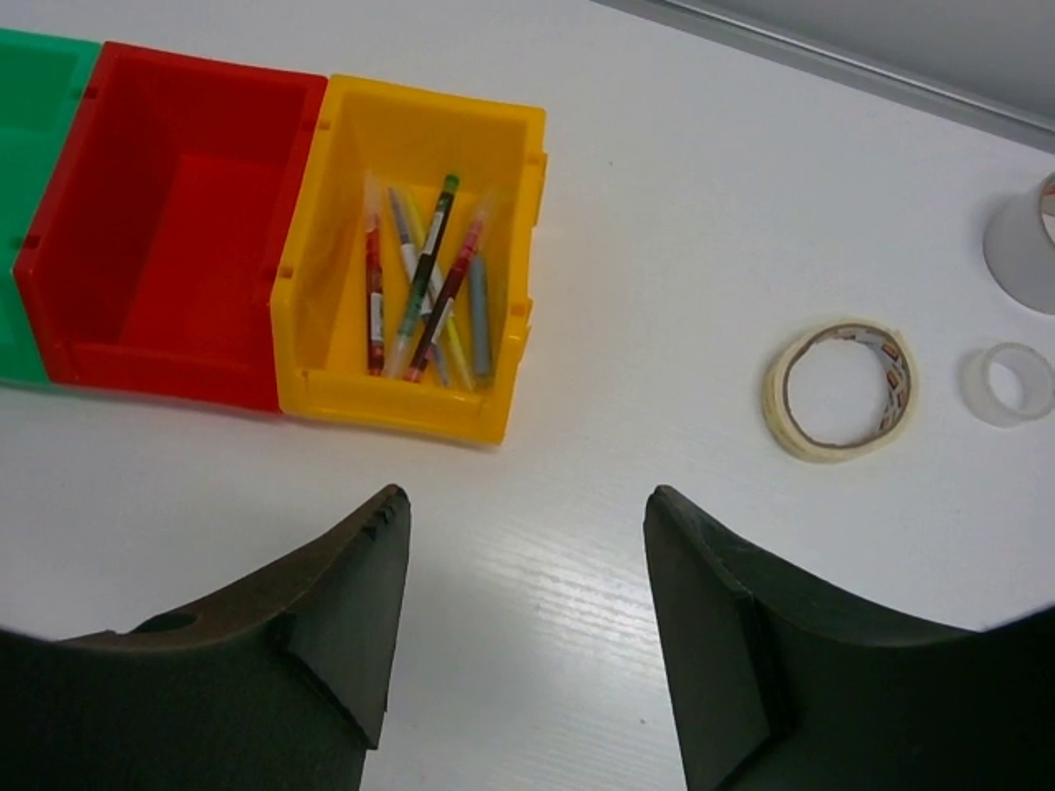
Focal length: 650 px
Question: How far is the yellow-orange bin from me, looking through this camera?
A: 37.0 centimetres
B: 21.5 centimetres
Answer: A: 37.0 centimetres

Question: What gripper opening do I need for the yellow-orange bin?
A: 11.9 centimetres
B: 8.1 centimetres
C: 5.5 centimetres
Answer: A: 11.9 centimetres

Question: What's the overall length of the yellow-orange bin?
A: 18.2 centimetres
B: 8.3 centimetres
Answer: A: 18.2 centimetres

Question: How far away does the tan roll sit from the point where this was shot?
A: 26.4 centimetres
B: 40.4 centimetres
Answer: B: 40.4 centimetres

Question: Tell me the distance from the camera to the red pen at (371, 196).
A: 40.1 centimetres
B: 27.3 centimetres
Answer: A: 40.1 centimetres

